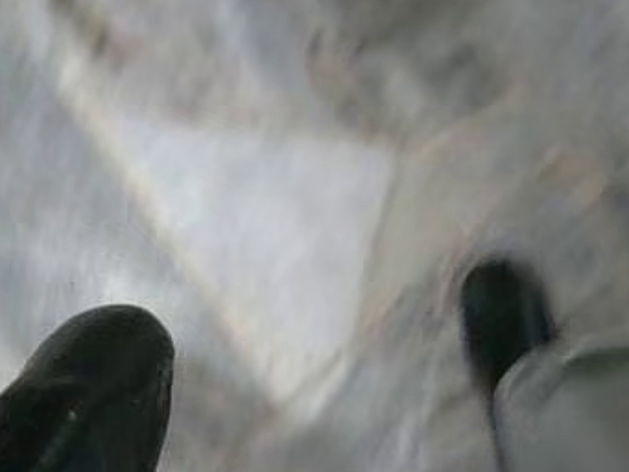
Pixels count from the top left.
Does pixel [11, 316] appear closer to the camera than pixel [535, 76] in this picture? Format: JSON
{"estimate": false}
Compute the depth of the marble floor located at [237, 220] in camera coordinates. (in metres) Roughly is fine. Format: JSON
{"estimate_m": 0.65}
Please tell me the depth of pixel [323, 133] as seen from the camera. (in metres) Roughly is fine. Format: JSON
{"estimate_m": 0.64}
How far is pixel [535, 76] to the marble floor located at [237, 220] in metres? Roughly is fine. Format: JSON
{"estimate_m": 0.27}
